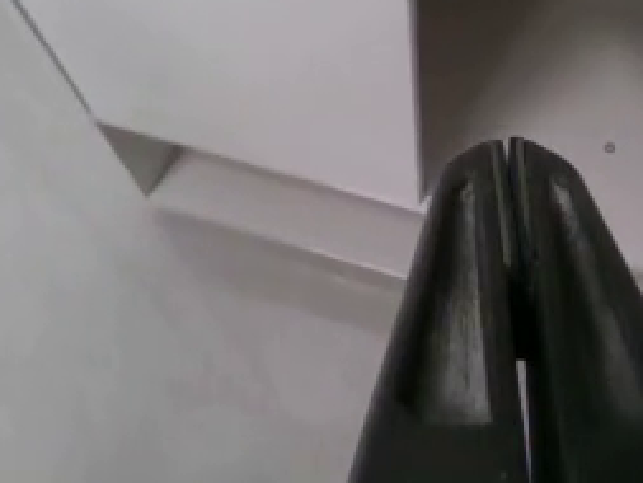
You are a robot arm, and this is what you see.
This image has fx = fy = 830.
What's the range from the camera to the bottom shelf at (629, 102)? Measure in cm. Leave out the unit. 64.9
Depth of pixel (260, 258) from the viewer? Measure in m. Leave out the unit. 0.817
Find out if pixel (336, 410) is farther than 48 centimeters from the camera Yes
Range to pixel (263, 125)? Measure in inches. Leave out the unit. 24.3
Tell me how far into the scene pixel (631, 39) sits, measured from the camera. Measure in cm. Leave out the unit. 67.0
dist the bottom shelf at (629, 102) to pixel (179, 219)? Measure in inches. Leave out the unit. 17.5
